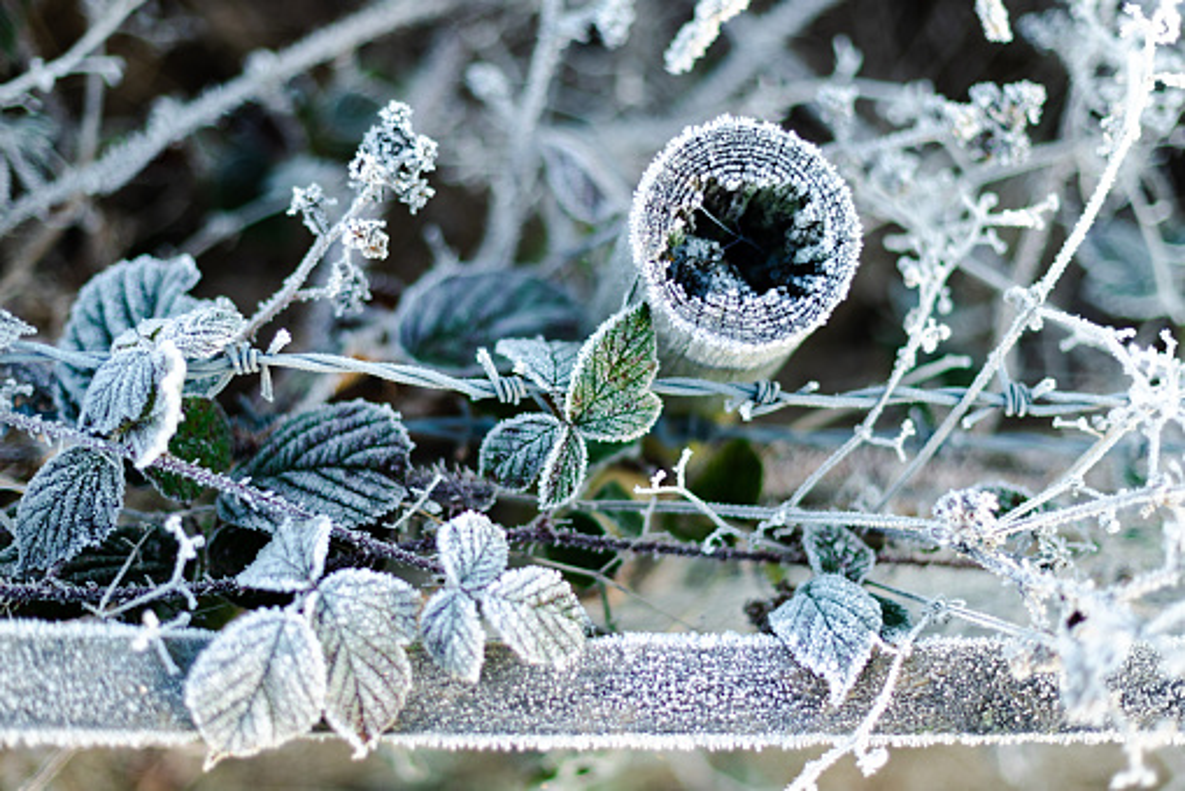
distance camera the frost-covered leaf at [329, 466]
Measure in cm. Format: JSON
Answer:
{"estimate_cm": 36.5}
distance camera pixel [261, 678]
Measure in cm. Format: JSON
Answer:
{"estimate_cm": 31.4}
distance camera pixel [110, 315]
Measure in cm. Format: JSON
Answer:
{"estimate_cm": 38.2}
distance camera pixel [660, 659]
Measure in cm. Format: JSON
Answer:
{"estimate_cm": 34.8}
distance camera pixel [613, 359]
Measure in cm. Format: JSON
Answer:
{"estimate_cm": 34.7}
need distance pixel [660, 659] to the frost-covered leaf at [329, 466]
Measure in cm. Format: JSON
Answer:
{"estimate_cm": 10.6}
